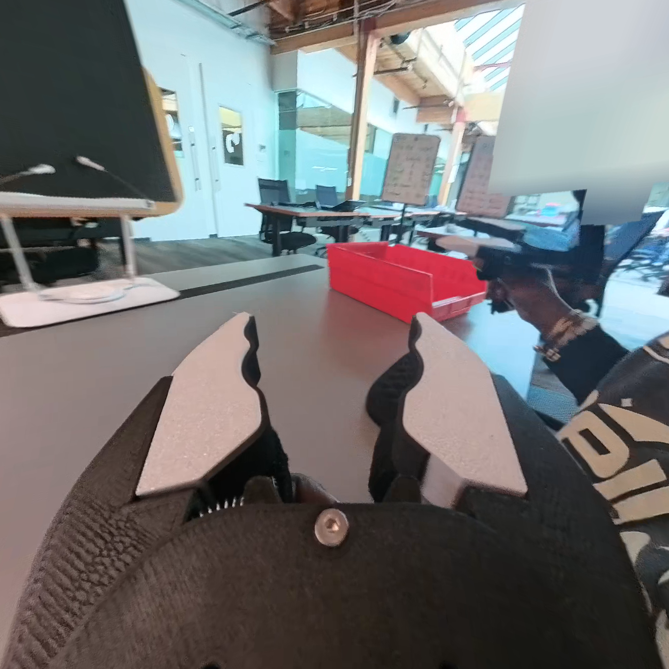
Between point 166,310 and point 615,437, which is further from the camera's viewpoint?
point 166,310

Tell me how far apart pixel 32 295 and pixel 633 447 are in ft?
2.556

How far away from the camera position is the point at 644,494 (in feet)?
0.562

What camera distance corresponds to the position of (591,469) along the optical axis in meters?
0.203

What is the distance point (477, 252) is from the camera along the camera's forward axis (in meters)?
0.354

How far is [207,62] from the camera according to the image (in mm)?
4079

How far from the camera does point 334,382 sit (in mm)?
343

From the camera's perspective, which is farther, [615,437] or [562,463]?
[615,437]

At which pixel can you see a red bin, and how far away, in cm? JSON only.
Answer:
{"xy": [401, 280], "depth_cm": 50.2}

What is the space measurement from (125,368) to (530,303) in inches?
19.49

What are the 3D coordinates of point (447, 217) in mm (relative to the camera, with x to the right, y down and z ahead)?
(1914, -1985, 4766)

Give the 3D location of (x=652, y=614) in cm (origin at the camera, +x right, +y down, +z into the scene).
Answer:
(15.1, 13.3, 13.3)

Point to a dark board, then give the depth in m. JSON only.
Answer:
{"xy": [72, 108], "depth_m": 0.402}

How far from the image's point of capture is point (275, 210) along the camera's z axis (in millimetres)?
2495

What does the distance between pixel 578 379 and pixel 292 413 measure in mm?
321

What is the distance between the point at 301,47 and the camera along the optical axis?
439.7 centimetres

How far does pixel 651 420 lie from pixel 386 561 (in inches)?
9.71

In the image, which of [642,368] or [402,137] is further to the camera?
[402,137]

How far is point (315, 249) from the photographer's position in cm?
482.8

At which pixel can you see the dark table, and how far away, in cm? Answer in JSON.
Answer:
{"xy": [145, 362], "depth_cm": 34.4}
